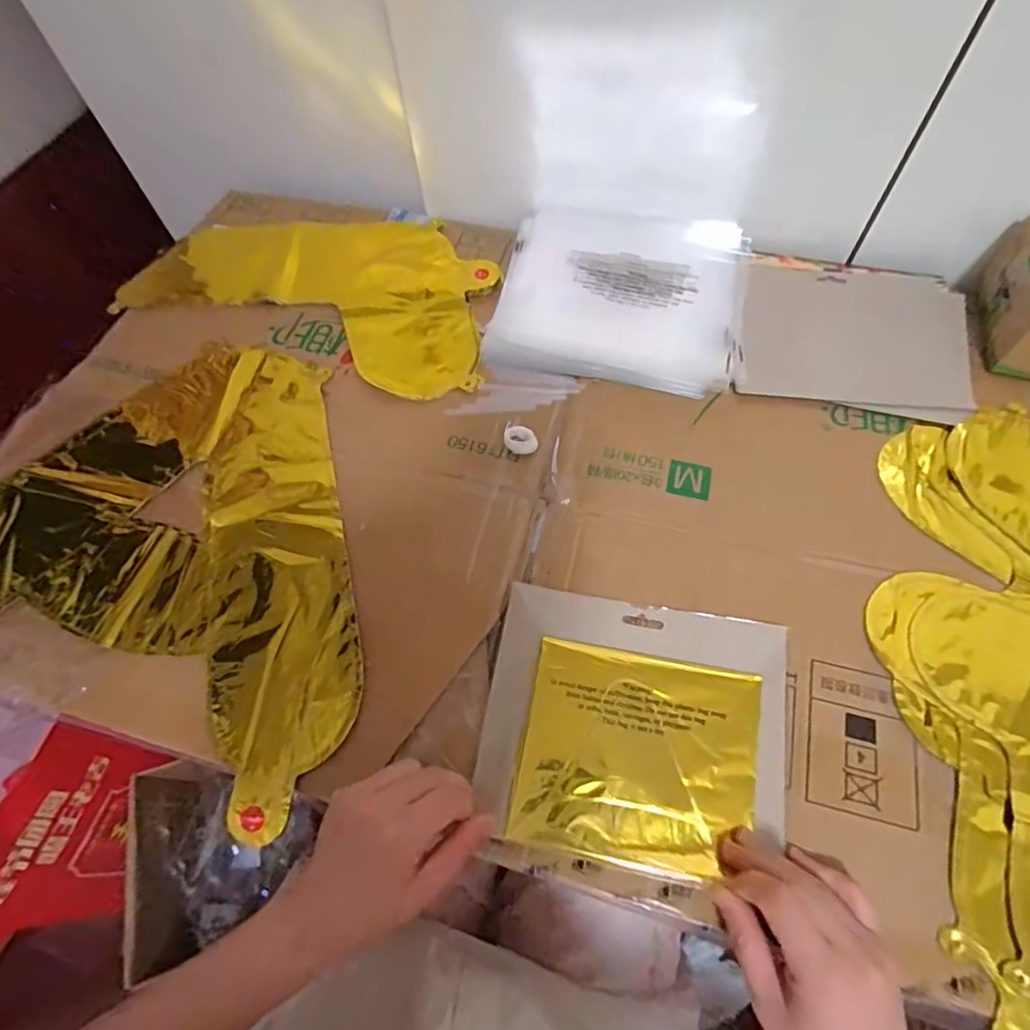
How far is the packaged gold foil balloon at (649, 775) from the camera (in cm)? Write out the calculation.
Endpoints: (630, 604), (630, 902)
Physical span: about 19.3 cm
Apparent span = 902 - 604 = 298 px
Focal length: about 570 px
Distance = focal length * physical span / apparent span = 570 * 19.3 / 298 = 36.9 cm
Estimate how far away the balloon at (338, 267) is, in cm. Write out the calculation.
Endpoints: (136, 274), (481, 379)
Physical span: about 36.8 cm
Apparent span = sqrt((481 - 136)^2 + (379 - 274)^2) = 361 px
Distance = focal length * physical span / apparent span = 570 * 36.8 / 361 = 58.1 cm
